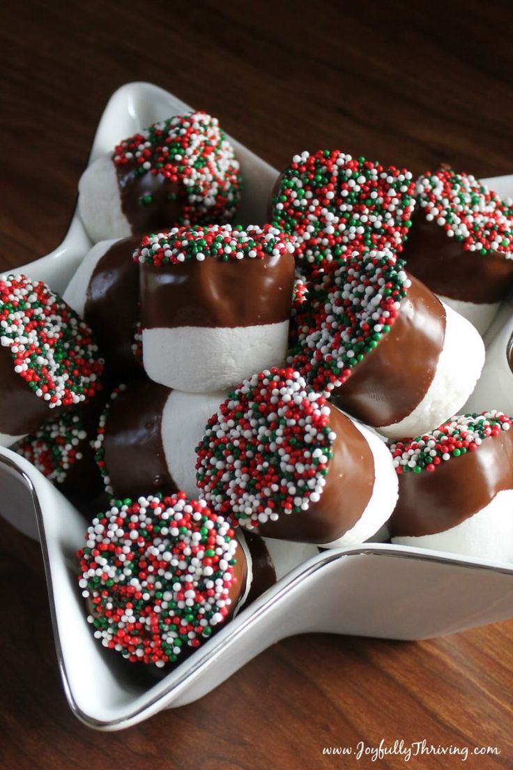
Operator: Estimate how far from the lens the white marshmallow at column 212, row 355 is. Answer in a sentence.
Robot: I'd say 25.5 cm.
